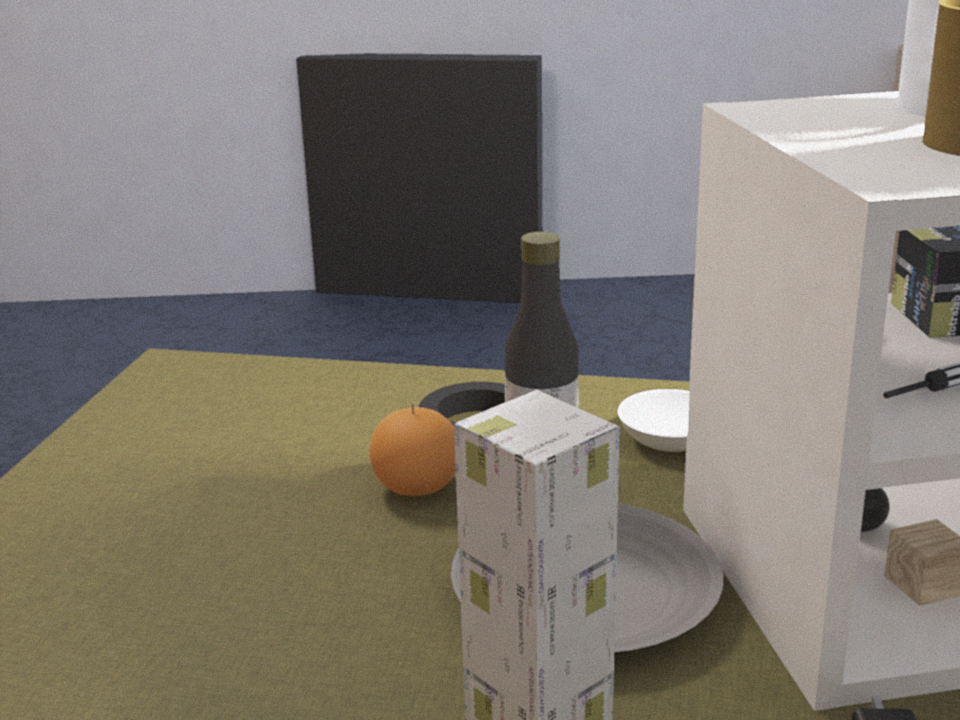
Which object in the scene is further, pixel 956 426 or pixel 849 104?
pixel 849 104

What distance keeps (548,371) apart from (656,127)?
3268 mm

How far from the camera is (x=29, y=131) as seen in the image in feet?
13.079

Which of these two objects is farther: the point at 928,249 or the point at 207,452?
the point at 207,452

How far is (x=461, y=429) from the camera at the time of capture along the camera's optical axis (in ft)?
2.282

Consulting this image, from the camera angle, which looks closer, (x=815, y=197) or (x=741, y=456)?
(x=815, y=197)

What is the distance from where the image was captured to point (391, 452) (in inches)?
39.76

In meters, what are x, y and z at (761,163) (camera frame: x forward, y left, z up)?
(0.785, -0.181, 0.126)

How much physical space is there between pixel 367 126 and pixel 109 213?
937mm

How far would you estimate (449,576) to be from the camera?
93.4cm

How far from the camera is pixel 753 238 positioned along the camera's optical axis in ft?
2.657

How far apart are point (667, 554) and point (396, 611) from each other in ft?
0.694

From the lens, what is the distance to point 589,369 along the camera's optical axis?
357.7 cm

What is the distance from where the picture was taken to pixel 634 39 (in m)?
3.967

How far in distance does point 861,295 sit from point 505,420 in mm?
209

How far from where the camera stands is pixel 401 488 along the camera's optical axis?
1.021 meters

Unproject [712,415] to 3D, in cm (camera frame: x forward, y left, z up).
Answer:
(92.2, -17.6, -4.2)

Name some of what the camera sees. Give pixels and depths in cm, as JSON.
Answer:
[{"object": "box", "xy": [537, 560], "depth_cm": 67.7}]
